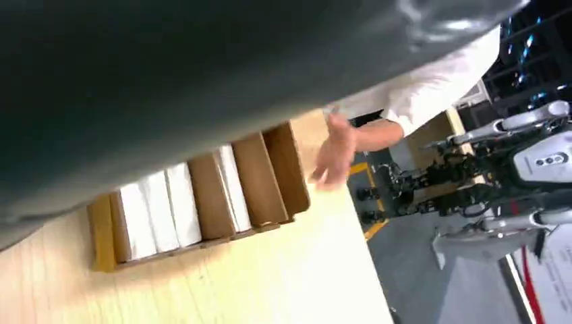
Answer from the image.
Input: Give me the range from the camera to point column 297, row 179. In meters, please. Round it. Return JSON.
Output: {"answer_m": 0.29}
